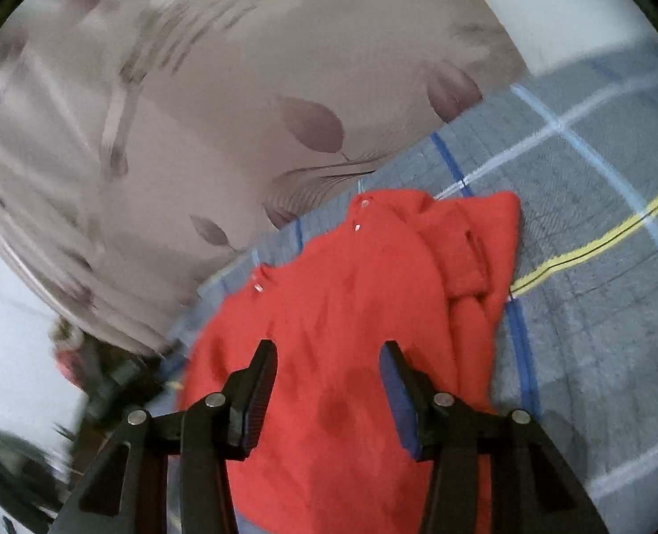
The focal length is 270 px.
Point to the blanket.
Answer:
[595, 331]

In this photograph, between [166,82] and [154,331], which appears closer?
[166,82]

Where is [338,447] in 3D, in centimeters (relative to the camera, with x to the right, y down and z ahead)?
(0.5, 9.9, 12.7)

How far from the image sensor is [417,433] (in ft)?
0.22

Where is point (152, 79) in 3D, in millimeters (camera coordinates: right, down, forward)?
(-193, -209, 201)

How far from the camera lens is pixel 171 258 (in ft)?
1.67

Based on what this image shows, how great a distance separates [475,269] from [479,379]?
0.05 meters

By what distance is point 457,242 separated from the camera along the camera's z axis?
0.14 m

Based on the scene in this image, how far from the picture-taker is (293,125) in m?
0.26

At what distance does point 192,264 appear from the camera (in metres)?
0.52

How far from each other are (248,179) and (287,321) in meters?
0.21

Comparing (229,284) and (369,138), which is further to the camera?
(229,284)

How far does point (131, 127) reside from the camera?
0.897ft

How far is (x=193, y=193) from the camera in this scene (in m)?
0.38

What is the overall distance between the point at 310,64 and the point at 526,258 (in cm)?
24.4

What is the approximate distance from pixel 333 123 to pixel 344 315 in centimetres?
20.2

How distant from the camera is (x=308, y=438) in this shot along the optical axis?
14.2 cm
